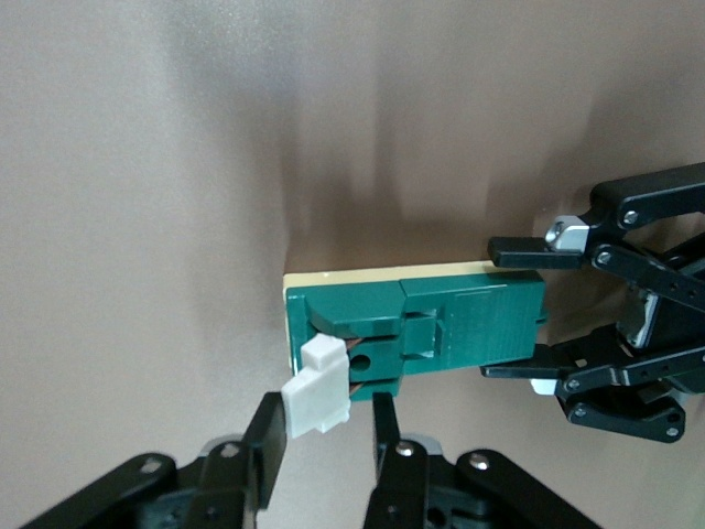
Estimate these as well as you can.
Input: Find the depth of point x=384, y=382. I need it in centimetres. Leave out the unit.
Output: 18.0
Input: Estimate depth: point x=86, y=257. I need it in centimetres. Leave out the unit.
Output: 18.8
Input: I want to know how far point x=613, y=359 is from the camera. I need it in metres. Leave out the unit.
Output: 0.206
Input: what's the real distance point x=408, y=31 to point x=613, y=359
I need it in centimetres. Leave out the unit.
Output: 17.8
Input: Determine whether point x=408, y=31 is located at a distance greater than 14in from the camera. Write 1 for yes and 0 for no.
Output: 0
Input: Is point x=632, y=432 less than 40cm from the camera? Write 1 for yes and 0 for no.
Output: 1
